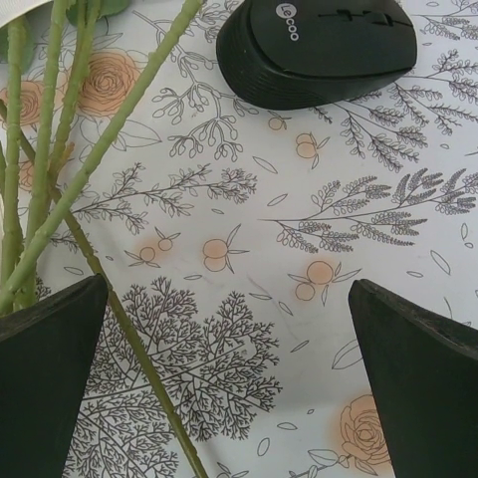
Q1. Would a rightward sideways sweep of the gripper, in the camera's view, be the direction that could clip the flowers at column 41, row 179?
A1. No.

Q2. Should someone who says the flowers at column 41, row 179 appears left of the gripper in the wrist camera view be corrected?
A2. No.

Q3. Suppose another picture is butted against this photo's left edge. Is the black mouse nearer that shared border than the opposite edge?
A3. No.

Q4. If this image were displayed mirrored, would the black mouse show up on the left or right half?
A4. Left.

